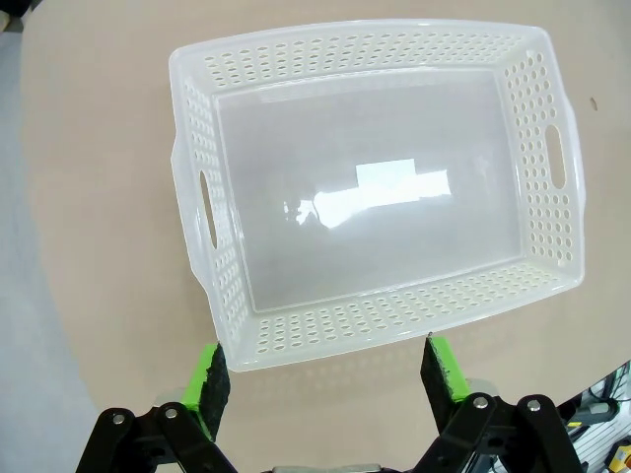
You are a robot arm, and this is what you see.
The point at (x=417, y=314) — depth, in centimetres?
Approximately 24.5 cm.

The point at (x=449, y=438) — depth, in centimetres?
Approximately 7.8 cm.

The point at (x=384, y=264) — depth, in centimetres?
Approximately 29.4 cm.

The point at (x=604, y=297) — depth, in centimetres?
Approximately 32.5 cm.

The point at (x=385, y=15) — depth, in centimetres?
Approximately 26.5 cm.

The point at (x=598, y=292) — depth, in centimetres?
Approximately 32.3 cm.

